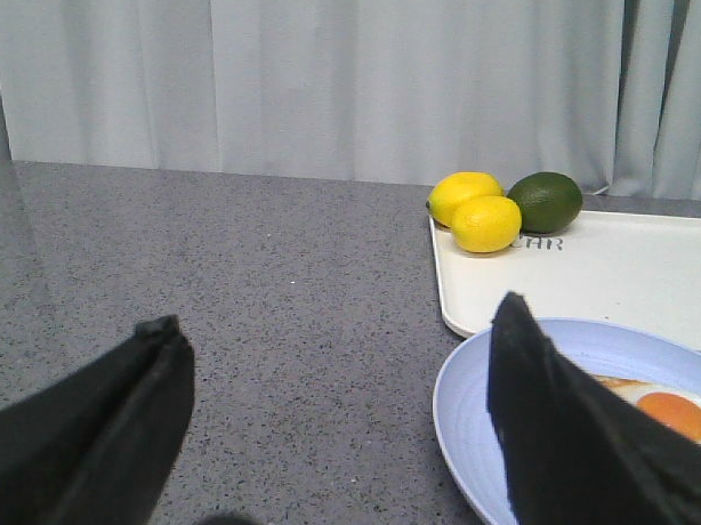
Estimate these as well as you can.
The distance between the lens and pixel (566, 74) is 68.3 centimeters.
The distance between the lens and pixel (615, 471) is 7.4 centimeters.
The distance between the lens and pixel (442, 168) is 75.5 centimeters.
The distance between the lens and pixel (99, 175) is 74.9 centimeters.
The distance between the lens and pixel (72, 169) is 76.7 centimeters.
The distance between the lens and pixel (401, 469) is 33.8 centimeters.
